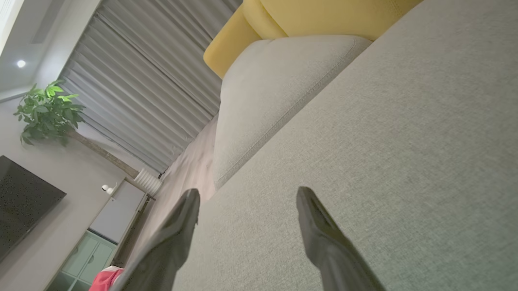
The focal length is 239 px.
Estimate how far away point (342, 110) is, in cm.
30.8
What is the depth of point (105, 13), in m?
3.149
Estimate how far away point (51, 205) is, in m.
2.426
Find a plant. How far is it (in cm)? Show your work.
Location: (46, 116)
Endpoints: (44, 88), (57, 142)
Span in the image = √((57 - 44)² + (142 - 88)²) = 56 px
Physical span ≈ 66.9 cm
Distance from the camera = focal length · physical span / span in the image = 239 · 66.9 / 56 = 285.5 cm
